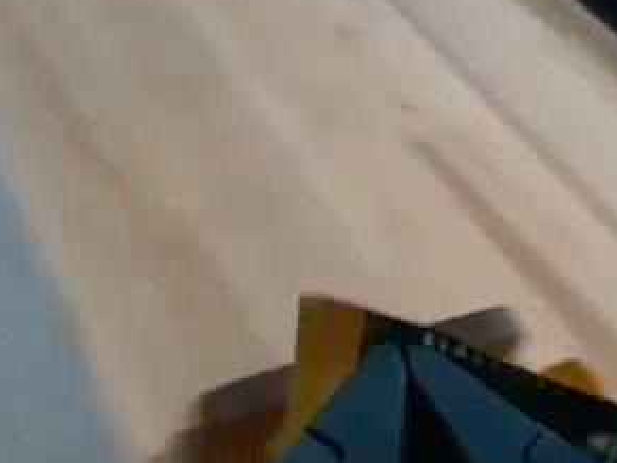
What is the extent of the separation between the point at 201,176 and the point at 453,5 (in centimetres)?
16.3

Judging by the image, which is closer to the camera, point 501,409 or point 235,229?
point 501,409

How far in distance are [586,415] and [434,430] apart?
0.049m

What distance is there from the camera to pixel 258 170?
0.249 meters

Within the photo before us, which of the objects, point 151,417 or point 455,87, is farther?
point 455,87

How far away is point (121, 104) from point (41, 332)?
0.098 meters

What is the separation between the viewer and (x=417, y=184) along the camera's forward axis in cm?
25.3

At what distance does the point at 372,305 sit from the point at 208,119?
98 millimetres

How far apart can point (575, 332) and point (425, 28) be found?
0.529 feet

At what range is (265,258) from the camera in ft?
0.738

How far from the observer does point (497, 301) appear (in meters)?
0.224

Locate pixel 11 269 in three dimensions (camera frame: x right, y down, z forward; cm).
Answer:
(-8.9, 1.2, 21.2)

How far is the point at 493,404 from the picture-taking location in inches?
3.14

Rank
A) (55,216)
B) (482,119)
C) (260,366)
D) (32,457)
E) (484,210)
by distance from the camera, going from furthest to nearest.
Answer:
(482,119) > (484,210) > (55,216) > (260,366) > (32,457)

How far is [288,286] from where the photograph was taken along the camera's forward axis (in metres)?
0.219

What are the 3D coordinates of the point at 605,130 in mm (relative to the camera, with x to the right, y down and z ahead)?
(126, -43, 285)

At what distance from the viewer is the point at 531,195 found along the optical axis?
0.256 m

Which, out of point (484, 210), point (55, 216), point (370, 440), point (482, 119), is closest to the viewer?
point (370, 440)

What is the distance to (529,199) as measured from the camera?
0.255 metres

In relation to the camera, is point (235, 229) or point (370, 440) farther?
point (235, 229)

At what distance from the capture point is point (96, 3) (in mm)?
297

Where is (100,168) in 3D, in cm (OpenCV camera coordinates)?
(-7.1, -2.2, 24.1)
